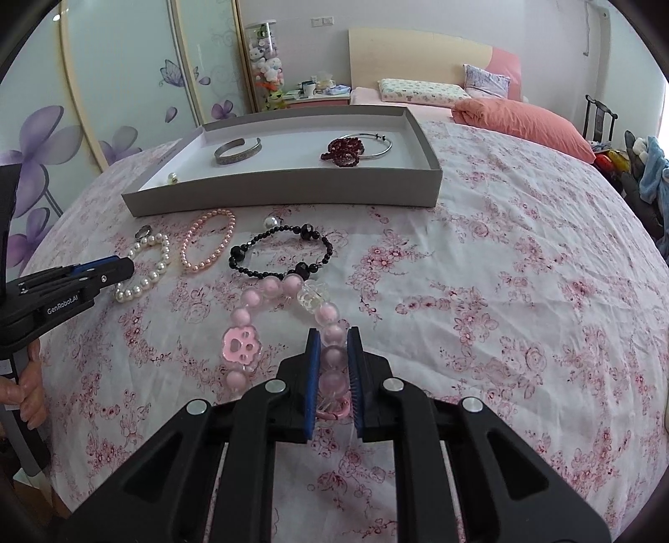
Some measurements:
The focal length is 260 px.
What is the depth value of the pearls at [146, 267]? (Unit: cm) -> That's 17.9cm.
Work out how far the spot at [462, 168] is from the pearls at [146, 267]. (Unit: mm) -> The distance is about 326mm.
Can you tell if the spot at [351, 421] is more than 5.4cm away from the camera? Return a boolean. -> True
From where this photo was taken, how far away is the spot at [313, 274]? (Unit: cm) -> Depth: 16.1cm.
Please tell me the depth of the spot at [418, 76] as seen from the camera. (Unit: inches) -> About 60.3in.
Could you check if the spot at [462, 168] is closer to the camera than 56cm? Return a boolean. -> True
